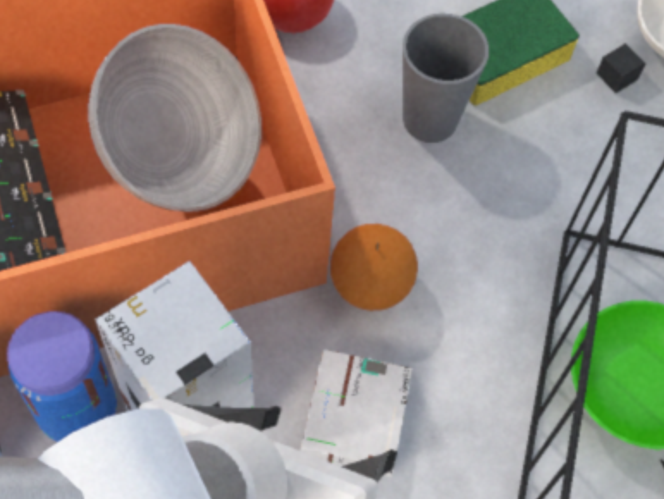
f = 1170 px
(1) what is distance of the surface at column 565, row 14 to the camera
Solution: The surface at column 565, row 14 lies at roughly 46.1 inches from the camera.
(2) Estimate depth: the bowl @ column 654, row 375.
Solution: Looking through the camera, the bowl @ column 654, row 375 is about 39.3 inches away.
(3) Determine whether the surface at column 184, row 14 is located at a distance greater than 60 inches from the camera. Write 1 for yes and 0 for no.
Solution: 0
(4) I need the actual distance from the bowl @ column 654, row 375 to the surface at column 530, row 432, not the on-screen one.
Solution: The segment joining the bowl @ column 654, row 375 and the surface at column 530, row 432 has a length of 4.8 inches.
